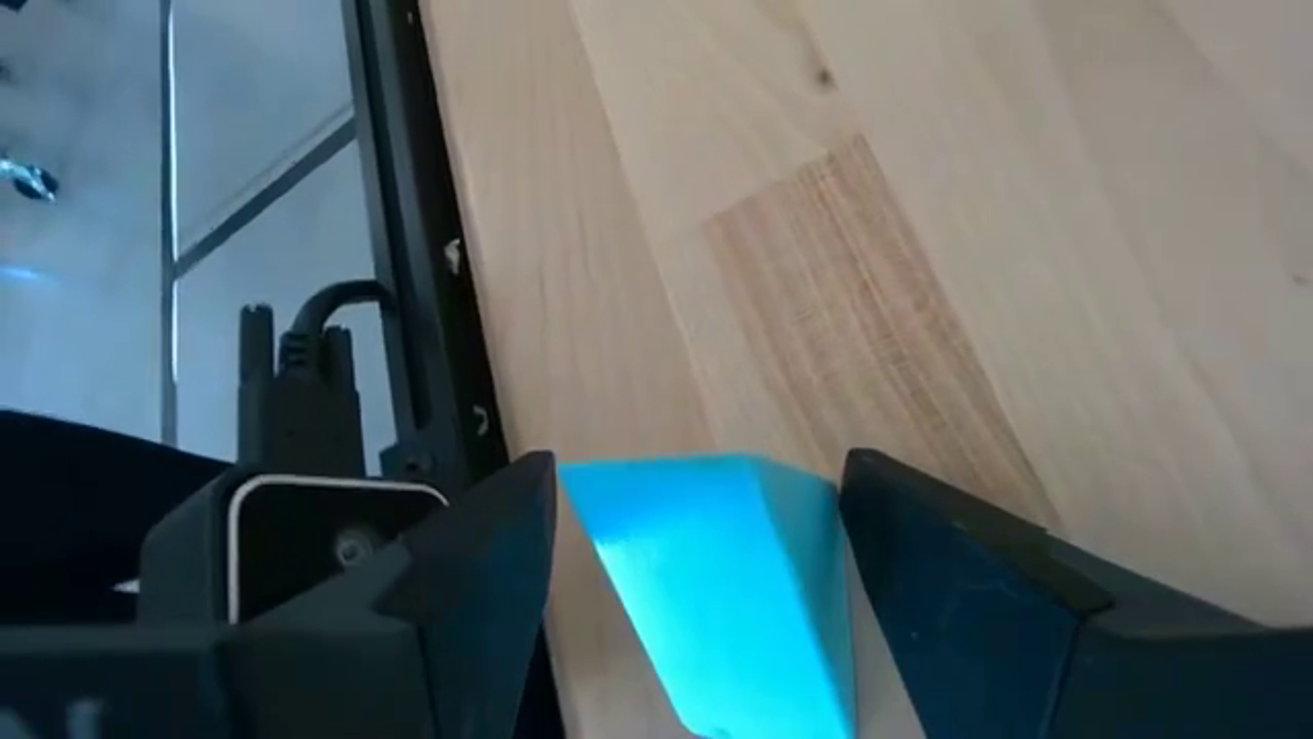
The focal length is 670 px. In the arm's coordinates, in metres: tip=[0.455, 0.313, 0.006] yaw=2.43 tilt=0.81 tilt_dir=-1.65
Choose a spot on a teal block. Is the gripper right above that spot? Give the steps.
Teal block: at (708, 565)
Spot straight below the gripper: (717, 481)
Error right in the picture ≈ 0.006 m
Error up in the picture ≈ -0.013 m
Picture right, in the arm's axes = (cos(yaw), sin(yaw)) = (cos(2.43), sin(2.43)) = (-0.757, 0.653)
Picture up, in the arm's axes = (-sin(yaw), cos(yaw)) = (-0.653, -0.757)
Move = error right · picture right + error up · picture up = 0.006 · (-0.757, 0.653) + (-0.013) · (-0.653, -0.757) = (0.004, 0.014) m
New position = tip + move = (0.455, 0.313) + (0.004, 0.014) = (0.459, 0.327) m
Length of the move = √(0.004² + 0.014²) = 0.015 m
Lined up (within 0.02 m)? 0.015 < 0.02, so yes
